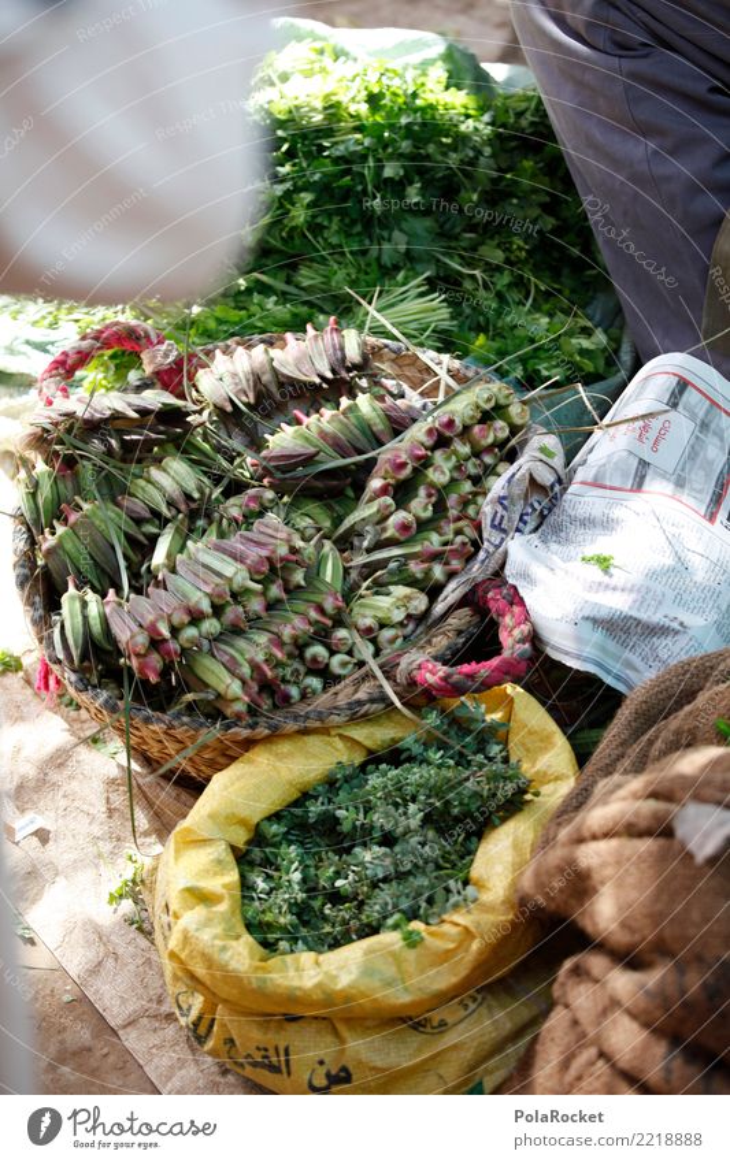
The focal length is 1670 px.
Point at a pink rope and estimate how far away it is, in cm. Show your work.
Location: (108, 342)
Opposite edges: (41, 371), (196, 364)
Apparent size = √((196 - 41)² + (371 - 364)²) = 155 px
True size ≈ 16.8 cm
Depth = focal length · true size / apparent size = 1670 · 16.8 / 155 = 181.0 cm
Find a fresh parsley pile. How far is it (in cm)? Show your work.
Location: (415, 218)
Opposite edges: (255, 111), (612, 337)
Apparent size = √((612 - 255)² + (337 - 111)²) = 423 px
True size ≈ 54.0 cm
Depth = focal length · true size / apparent size = 1670 · 54.0 / 423 = 213.2 cm
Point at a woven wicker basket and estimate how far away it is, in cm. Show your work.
Location: (232, 738)
Opposite edges: (117, 734), (470, 377)
Apparent size = √((470 - 117)² + (734 - 377)²) = 502 px
True size ≈ 49.0 cm
Depth = focal length · true size / apparent size = 1670 · 49.0 / 502 = 163.0 cm
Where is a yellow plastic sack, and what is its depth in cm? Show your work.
Location: (369, 977)
Opposite edges: (167, 977), (512, 904)
Apparent size = √((512 - 167)² + (977 - 904)²) = 353 px
True size ≈ 30.6 cm
Depth = focal length · true size / apparent size = 1670 · 30.6 / 353 = 144.8 cm
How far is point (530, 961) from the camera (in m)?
1.49
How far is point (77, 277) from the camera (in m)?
2.51
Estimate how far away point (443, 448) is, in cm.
178.2
